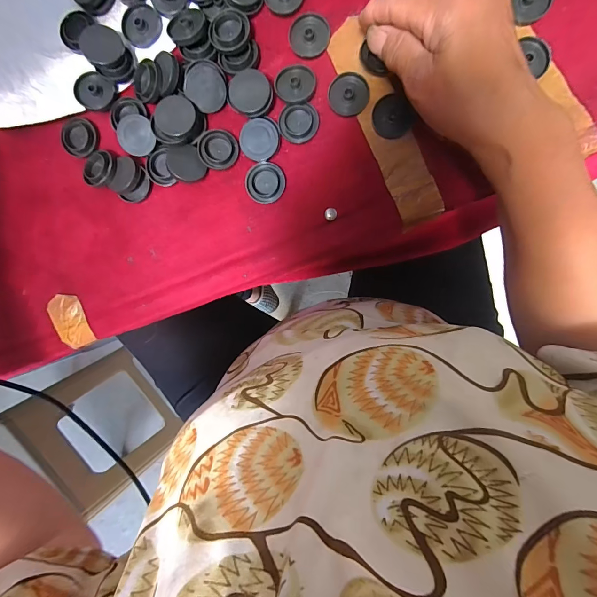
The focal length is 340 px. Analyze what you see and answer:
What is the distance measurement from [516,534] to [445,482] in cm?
2.9

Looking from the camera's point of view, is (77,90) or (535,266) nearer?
(535,266)

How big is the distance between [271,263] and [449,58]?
185mm

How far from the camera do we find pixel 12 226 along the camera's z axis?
0.326m

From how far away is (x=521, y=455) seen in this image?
148mm

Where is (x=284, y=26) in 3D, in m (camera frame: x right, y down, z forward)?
(-0.012, -0.227, 0.282)

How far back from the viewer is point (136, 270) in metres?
0.313

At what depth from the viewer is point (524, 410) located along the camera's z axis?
16.5 cm

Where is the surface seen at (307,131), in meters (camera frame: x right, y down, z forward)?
(0.007, -0.139, 0.281)

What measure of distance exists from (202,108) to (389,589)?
32.7 cm

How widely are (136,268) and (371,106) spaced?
0.249m

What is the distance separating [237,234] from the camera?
29.8cm

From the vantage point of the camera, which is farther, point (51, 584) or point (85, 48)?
point (85, 48)

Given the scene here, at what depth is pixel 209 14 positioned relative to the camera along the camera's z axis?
0.279m

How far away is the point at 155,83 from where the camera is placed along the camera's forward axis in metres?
0.280

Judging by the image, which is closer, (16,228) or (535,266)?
(535,266)

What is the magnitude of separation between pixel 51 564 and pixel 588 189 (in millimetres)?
441

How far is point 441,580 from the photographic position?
0.128 meters

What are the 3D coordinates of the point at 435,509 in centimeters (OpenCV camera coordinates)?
(5.9, 9.1, 14.5)

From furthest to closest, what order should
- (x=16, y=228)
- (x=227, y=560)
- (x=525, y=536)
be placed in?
(x=16, y=228)
(x=227, y=560)
(x=525, y=536)

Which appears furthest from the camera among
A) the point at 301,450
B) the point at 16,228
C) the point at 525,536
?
the point at 16,228

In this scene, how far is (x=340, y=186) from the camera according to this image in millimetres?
285

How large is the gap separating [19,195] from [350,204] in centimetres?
31.2
